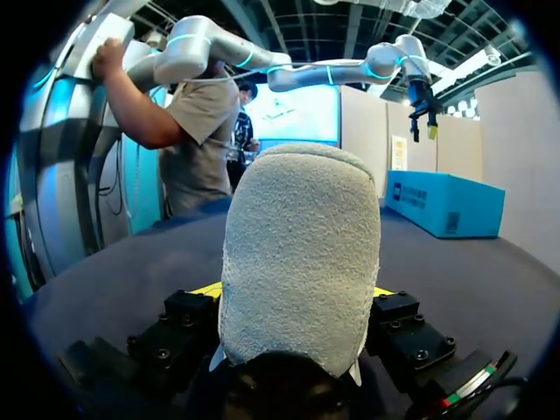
Operator: If I'm looking through this camera, how far away is pixel [304, 147] (meters)?
Robot: From where the picture was taken, pixel [304, 147] is about 0.07 m away.
Operator: If I'm looking through this camera, how far away is pixel [319, 127] (meters)?
Robot: From where the picture was taken, pixel [319, 127] is about 1.67 m away.
Operator: If I'm looking through this camera, how far away is pixel [386, 162] (meters)?
Robot: From where the picture was taken, pixel [386, 162] is about 1.94 m away.
